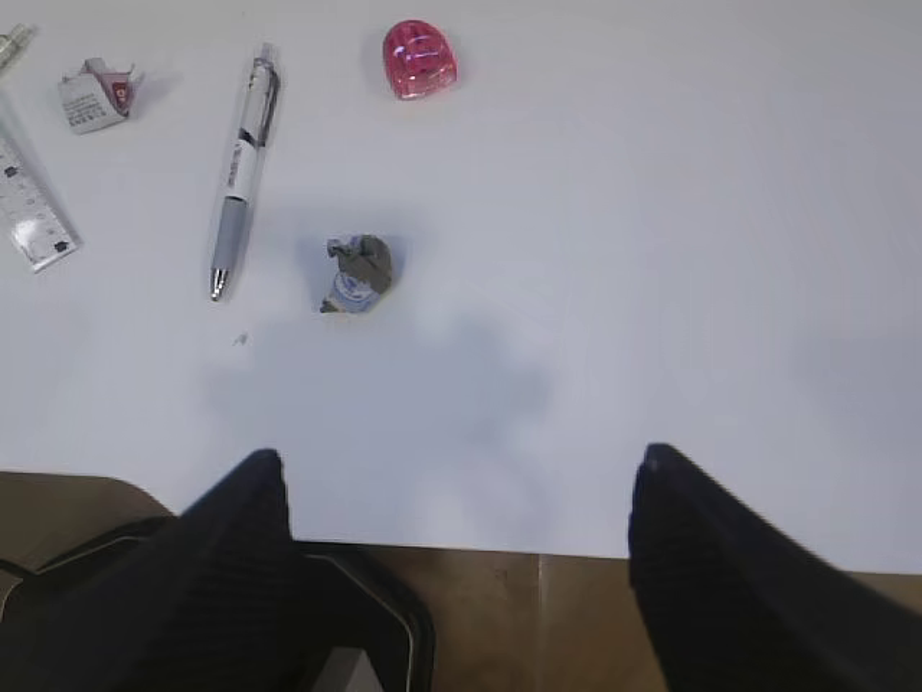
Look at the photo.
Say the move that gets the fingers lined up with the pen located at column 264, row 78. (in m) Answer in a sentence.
Translate 0.100 meters left and 0.031 meters up.
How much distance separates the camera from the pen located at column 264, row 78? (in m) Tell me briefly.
Around 0.392 meters.
